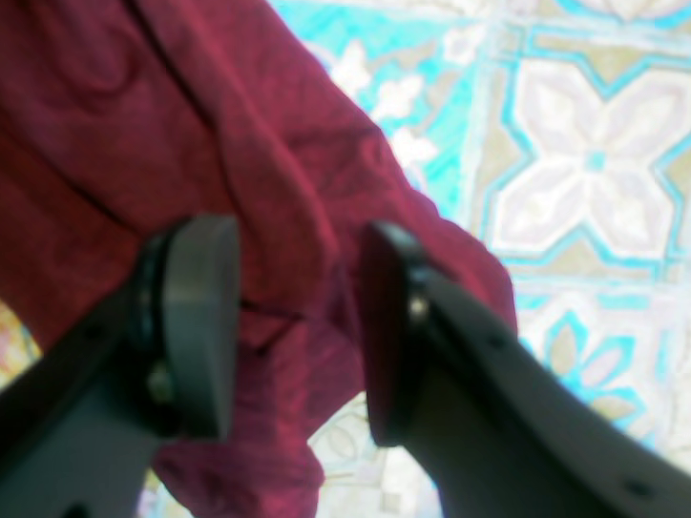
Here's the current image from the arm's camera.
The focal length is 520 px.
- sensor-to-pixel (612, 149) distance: 7.7 in
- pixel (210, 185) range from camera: 6.3 in
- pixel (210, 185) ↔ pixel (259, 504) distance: 4.1 in
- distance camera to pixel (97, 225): 6.1 in
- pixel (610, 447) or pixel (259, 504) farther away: pixel (259, 504)
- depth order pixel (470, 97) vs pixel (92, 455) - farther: pixel (470, 97)
